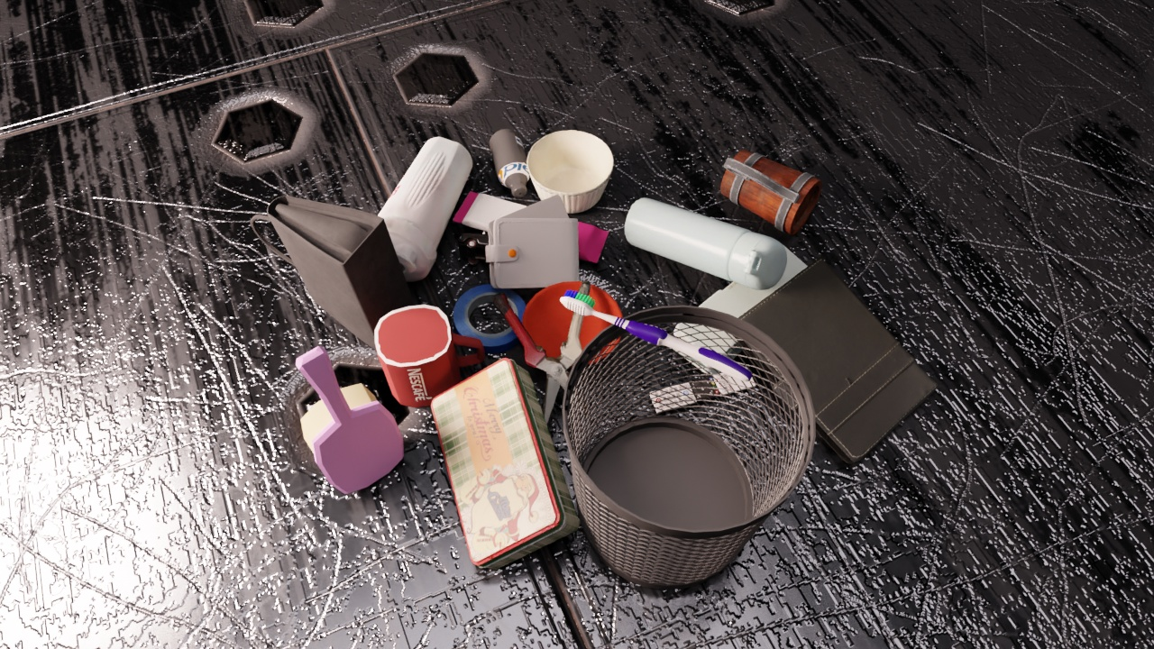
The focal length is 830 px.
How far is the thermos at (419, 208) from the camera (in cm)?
107.6
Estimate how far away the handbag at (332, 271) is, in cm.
97.8
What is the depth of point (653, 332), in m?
0.738
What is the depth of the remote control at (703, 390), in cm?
97.6
